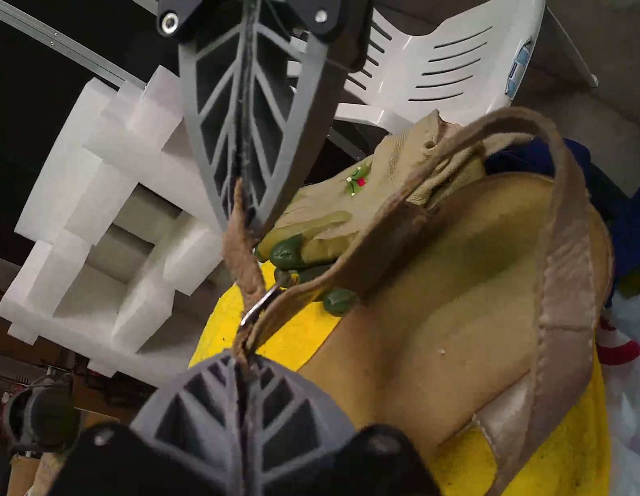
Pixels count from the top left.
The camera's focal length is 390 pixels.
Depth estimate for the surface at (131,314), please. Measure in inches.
39.7 inches, roughly.
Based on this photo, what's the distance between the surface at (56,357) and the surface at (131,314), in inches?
~62.6 inches
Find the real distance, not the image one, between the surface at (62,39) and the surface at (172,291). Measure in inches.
About 28.0 inches.
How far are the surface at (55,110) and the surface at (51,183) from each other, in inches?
Roughly 8.1 inches.
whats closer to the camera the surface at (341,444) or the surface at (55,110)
I'd say the surface at (341,444).
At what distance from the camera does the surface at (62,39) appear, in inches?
Looks like 32.8 inches.
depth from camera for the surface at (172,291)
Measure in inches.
Maybe 39.5 inches.
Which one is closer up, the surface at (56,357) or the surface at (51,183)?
It looks like the surface at (51,183) is nearer.
